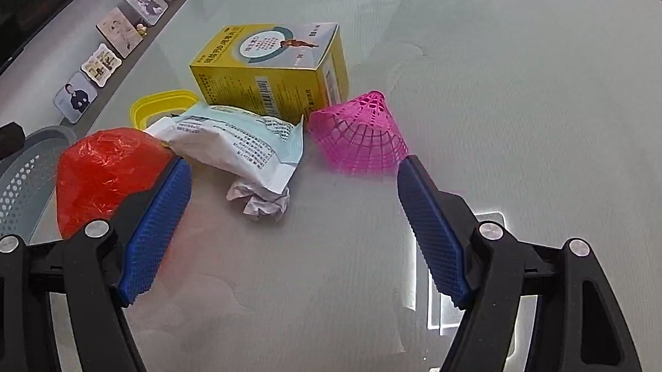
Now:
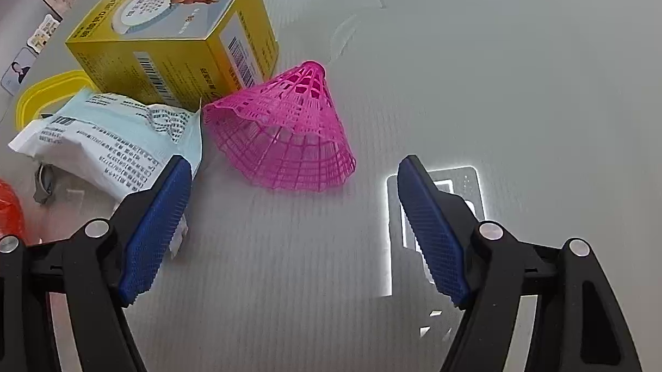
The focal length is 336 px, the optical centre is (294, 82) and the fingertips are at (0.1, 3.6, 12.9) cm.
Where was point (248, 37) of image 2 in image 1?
[335, 72]
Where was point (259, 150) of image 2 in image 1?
[340, 149]
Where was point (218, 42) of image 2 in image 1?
[321, 72]
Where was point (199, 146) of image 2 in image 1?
[301, 145]
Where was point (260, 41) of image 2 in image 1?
[340, 75]
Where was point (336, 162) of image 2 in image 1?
[393, 156]
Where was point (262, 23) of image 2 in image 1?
[342, 63]
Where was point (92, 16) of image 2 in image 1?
[210, 48]
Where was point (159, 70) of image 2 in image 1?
[272, 90]
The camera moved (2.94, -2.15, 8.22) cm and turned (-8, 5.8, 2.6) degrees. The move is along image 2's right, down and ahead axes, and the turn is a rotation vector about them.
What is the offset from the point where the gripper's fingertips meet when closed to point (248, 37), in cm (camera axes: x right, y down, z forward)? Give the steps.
Same point in image 1: (335, 72)
Lens distortion: small
With the camera's turn undone = (335, 72) rotated by (8, -5.8, -2.6) degrees = (300, 24)
Disparity in x = 300 - 248 = 52 px
Pixels from centre = 300 - 294 = 6 px
Depth = (focal length * move right - pixels from centre * move ahead) / disparity = (336 * 2.94 - 6 * 8.22) / 52 = (987.84 - 49.32) / 52 = 938.52 / 52 = 18.0 cm
Right of the camera = (x - centre x) * depth / focal length = (248 - 294) * 18.0 / 336 = -2.5 cm
Down from the camera = (y - centre y) * depth / focal length = (37 - 82) * 18.0 / 336 = -2.4 cm
Offset = (right, down, depth) - fingertips = (-2.5, -2.4, 18.0) - (0.1, 3.6, 12.9) = (-2.6, -6.0, 5.1) cm
Between the fingers? no
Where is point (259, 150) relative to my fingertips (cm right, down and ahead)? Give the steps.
Same point in image 1: (340, 149)
Lens distortion: small
With the camera's turn undone = (340, 149) rotated by (8, -5.8, -2.6) degrees = (307, 100)
Disparity in y = 100 - 150 = -50 px
Pixels from centre = 100 - 82 = 18 px
Depth = (focal length * move down - pixels from centre * move ahead) / disparity = (336 * (-2.15) - 18 * 8.22) / (-50) = (-722.4 - 147.96) / (-50) = -870.36 / (-50) = 17.4 cm
Right of the camera = (x - centre x) * depth / focal length = (259 - 294) * 17.4 / 336 = -1.8 cm
Down from the camera = (y - centre y) * depth / focal length = (150 - 82) * 17.4 / 336 = 3.5 cm
Offset = (right, down, depth) - fingertips = (-1.8, 3.5, 17.4) - (0.1, 3.6, 12.9) = (-1.9, -0.1, 4.5) cm
Between the fingers? no
